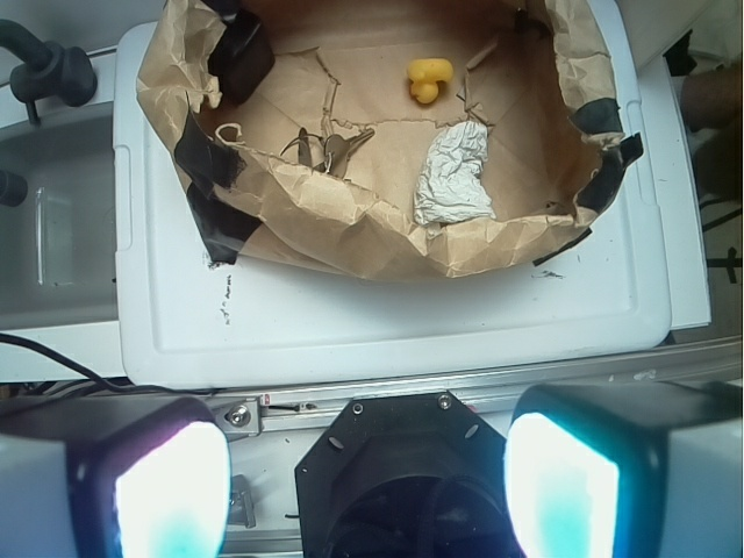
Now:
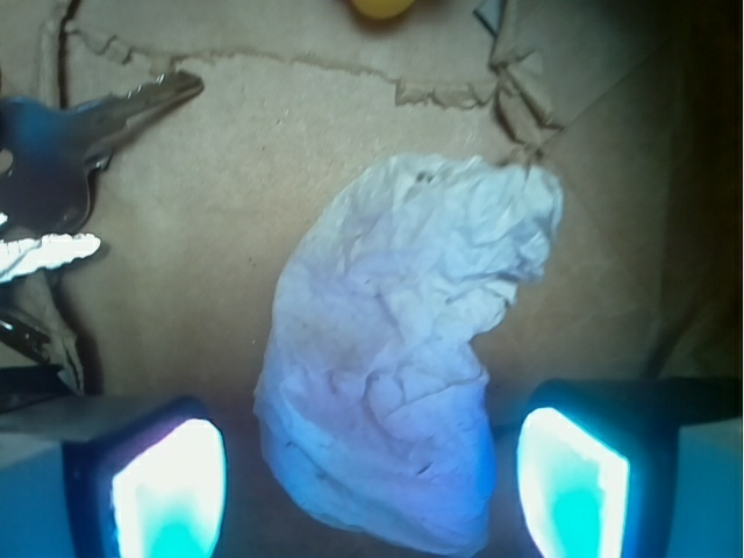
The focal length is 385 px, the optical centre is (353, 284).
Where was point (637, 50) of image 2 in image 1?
[517, 93]
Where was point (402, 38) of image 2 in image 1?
[435, 108]
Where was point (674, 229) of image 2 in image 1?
[546, 151]
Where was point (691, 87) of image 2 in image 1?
[540, 100]
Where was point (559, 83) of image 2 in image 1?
[490, 111]
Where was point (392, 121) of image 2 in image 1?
[435, 133]
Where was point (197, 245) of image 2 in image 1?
[378, 180]
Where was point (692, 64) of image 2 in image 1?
[539, 92]
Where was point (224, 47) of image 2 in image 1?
[380, 120]
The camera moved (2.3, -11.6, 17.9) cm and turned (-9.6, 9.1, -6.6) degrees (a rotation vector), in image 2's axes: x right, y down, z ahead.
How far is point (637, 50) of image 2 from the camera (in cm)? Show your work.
Match in image 1: (517, 93)
Lens distortion: too large to triangulate
Depth by eye: about 9.1 cm
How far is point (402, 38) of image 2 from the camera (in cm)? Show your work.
Match in image 1: (435, 108)
Lens distortion: too large to triangulate
Depth by eye: about 9.0 cm
